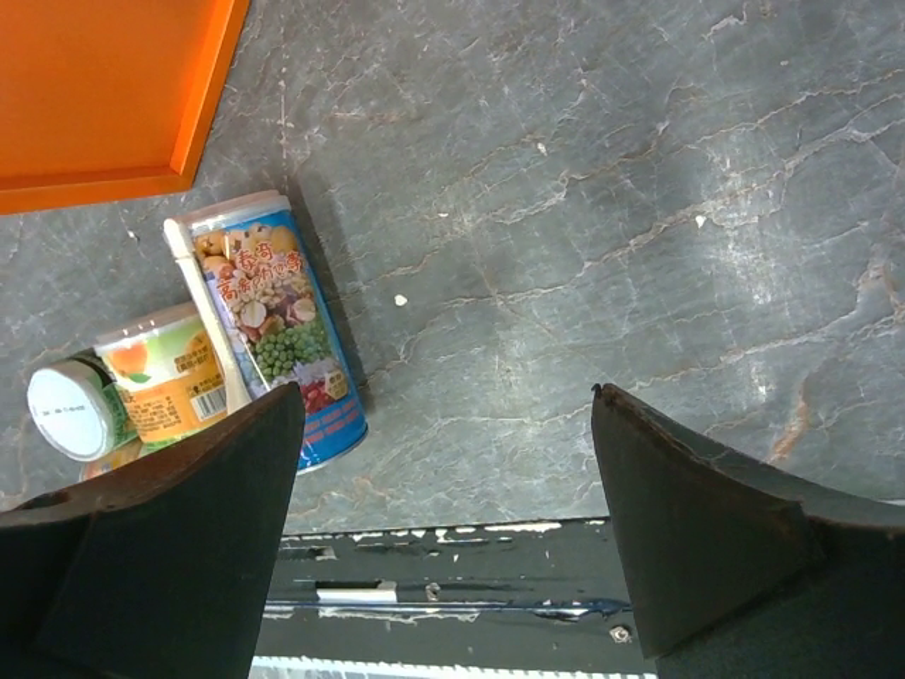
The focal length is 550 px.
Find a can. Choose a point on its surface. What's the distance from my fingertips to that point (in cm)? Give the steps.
Where the fingertips would meet: at (445, 403), depth ≈ 14.9 cm
Can: at (252, 258), depth ≈ 27.0 cm
Forward = object depth - fingertip depth = 27.0 - 14.9 = 12.1 cm
Right of the fingertips ≈ -9.6 cm
Down from the fingertips ≈ -5.8 cm
Straight-line distance = sqrt(forward^2 + right^2 + down^2) = sqrt(12.1^2 + (-9.6)^2 + (-5.8)^2) = 16.5 cm
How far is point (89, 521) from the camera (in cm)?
6.4
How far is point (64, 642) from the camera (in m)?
0.06
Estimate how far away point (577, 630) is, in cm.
34.1
